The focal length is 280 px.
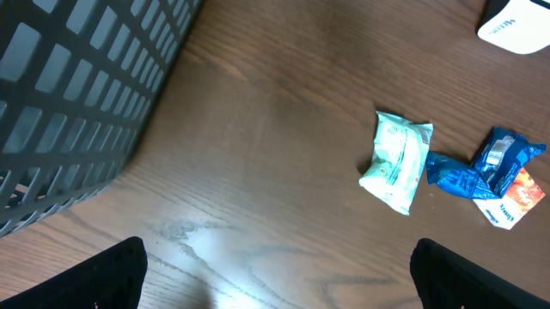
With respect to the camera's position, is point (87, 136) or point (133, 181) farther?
point (133, 181)

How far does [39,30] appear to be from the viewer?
0.437ft

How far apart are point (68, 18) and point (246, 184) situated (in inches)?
10.01

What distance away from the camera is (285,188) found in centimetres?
36.9

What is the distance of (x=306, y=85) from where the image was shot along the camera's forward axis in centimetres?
37.4

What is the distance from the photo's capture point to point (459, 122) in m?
0.390

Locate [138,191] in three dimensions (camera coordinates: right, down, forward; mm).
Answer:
(-176, 47, 353)

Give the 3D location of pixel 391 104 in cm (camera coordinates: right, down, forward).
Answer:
(15.7, -7.0, 38.3)

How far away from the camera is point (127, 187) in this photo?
0.352 m

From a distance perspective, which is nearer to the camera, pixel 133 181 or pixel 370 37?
pixel 133 181

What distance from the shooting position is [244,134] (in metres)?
0.366

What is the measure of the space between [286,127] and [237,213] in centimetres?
12.9

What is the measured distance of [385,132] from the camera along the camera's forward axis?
0.354m

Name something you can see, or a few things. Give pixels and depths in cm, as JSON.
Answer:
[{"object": "grey basket", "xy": [77, 94], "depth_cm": 18.2}, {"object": "teal packet", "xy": [396, 160], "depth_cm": 34.8}]

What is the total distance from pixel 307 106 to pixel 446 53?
0.214 m

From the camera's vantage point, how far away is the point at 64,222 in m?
0.345

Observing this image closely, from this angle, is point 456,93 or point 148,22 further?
point 456,93

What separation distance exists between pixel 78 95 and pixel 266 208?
24.3cm
